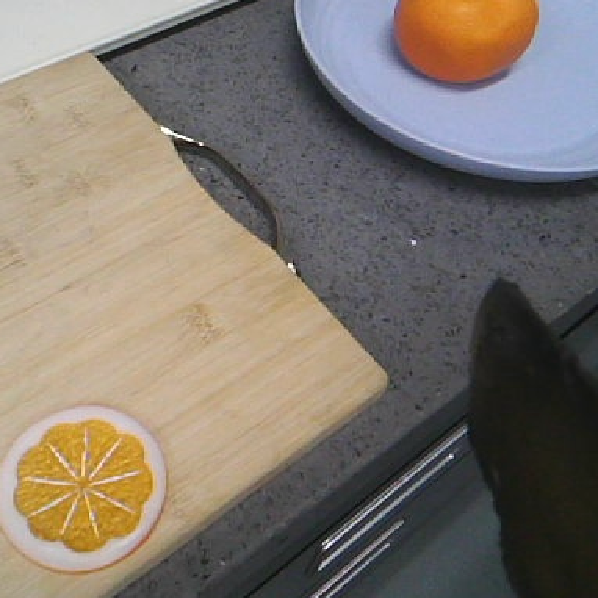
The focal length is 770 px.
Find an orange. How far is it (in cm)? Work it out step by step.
Pixel: (467, 10)
Opposite edges: (395, 15), (537, 15)
Size in pixels = 537 - 395 = 142 px
Actual size: about 7.3 cm
Distance from the camera = focal length * actual size / size in pixels = 770 * 7.3 / 142 = 39.6 cm
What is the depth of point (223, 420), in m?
0.289
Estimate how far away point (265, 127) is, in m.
0.411
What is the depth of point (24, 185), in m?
0.355
